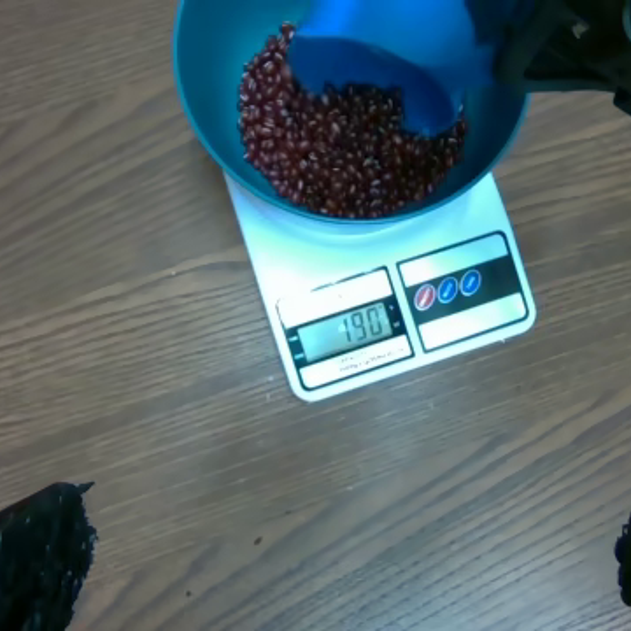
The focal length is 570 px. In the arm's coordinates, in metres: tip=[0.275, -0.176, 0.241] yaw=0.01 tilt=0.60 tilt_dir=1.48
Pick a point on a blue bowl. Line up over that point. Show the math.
Blue bowl: at (223, 27)
Spot straight below the gripper: (336, 432)
Error right in the picture ≈ -0.064 m
Error up in the picture ≈ 0.209 m
Picture right, in the arm's axes = (cos(yaw), sin(yaw)) = (cos(0.01), sin(0.01)) = (1.000, 0.010)
Picture up, in the arm's axes = (-sin(yaw), cos(yaw)) = (-0.010, 1.000)
Move = error right · picture right + error up · picture up = -0.064 · (1.000, 0.010) + 0.209 · (-0.010, 1.000) = (-0.066, 0.208) m
Goal = tip + move = (0.275, -0.176) + (-0.066, 0.208) = (0.209, 0.032) m
Distance to move = √((-0.066)² + 0.208²) = 0.218 m
Already lined up (within 0.02 m)? 0.218 ≥ 0.02, so no
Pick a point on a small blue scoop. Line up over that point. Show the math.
Small blue scoop: at (404, 44)
Spot straight below the gripper: (336, 432)
Error right in the picture ≈ 0.022 m
Error up in the picture ≈ 0.164 m
Picture right, in the arm's axes = (cos(yaw), sin(yaw)) = (cos(0.01), sin(0.01)) = (1.000, 0.010)
Picture up, in the arm's axes = (-sin(yaw), cos(yaw)) = (-0.010, 1.000)
Move = error right · picture right + error up · picture up = 0.022 · (1.000, 0.010) + 0.164 · (-0.010, 1.000) = (0.020, 0.164) m
Goal = tip + move = (0.275, -0.176) + (0.020, 0.164) = (0.295, -0.012) m
Distance to move = √(0.020² + 0.164²) = 0.165 m
Already lined up (within 0.02 m)? 0.165 ≥ 0.02, so no
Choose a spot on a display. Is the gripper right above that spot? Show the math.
Display: at (356, 326)
Spot straight below the gripper: (336, 432)
Error right in the picture ≈ 0.010 m
Error up in the picture ≈ 0.062 m
Picture right, in the arm's axes = (cos(yaw), sin(yaw)) = (cos(0.01), sin(0.01)) = (1.000, 0.010)
Picture up, in the arm's axes = (-sin(yaw), cos(yaw)) = (-0.010, 1.000)
Move = error right · picture right + error up · picture up = 0.010 · (1.000, 0.010) + 0.062 · (-0.010, 1.000) = (0.009, 0.062) m
Goal = tip + move = (0.275, -0.176) + (0.009, 0.062) = (0.284, -0.114) m
Distance to move = √(0.009² + 0.062²) = 0.063 m
Lined up (within 0.02 m)? 0.063 ≥ 0.02, so no
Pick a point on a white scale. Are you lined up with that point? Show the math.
White scale: at (395, 295)
Spot straight below the gripper: (336, 432)
Error right in the picture ≈ 0.033 m
Error up in the picture ≈ 0.081 m
Picture right, in the arm's axes = (cos(yaw), sin(yaw)) = (cos(0.01), sin(0.01)) = (1.000, 0.010)
Picture up, in the arm's axes = (-sin(yaw), cos(yaw)) = (-0.010, 1.000)
Move = error right · picture right + error up · picture up = 0.033 · (1.000, 0.010) + 0.081 · (-0.010, 1.000) = (0.032, 0.081) m
Goal = tip + move = (0.275, -0.176) + (0.032, 0.081) = (0.307, -0.095) m
Distance to move = √(0.032² + 0.081²) = 0.087 m
Lined up (within 0.02 m)? 0.087 ≥ 0.02, so no
